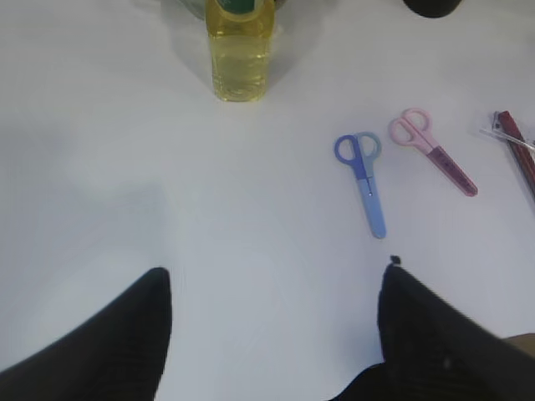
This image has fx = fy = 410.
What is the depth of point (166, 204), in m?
0.44
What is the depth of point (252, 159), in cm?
46.2
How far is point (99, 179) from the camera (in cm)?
44.5
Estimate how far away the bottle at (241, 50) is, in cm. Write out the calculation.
Real span ≈ 5.4 cm
Edge pixels: (211, 50), (269, 50)
Span in the image = 269 − 211 = 58 px
Depth = focal length × real span ÷ span in the image = 410 × 5.4 ÷ 58 = 38.2 cm
